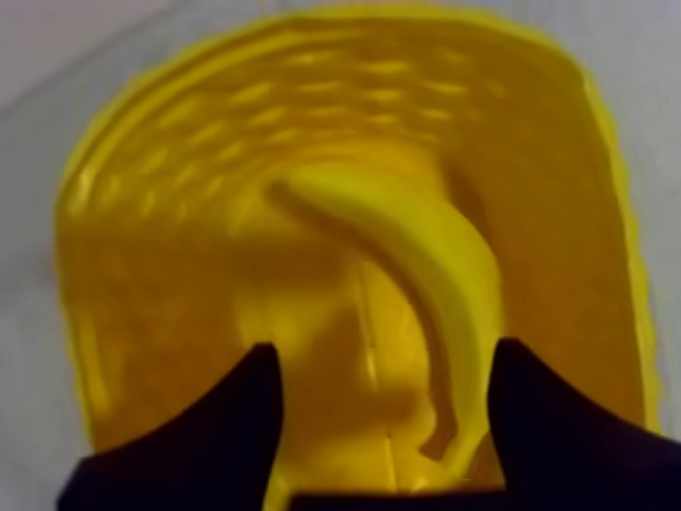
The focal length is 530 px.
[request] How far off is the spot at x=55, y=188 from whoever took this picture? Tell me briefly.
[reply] Roughly 28.1cm.
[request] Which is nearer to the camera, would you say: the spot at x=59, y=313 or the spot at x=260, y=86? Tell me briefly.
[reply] I'd say the spot at x=260, y=86.
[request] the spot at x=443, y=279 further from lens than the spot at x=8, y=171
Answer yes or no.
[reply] No
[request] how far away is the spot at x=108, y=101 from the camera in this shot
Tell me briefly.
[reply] Maybe 28.3cm.
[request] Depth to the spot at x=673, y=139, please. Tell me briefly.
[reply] Depth: 25.0cm.
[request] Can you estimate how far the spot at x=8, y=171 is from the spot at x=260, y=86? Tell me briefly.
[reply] Best guess: 21.4cm.
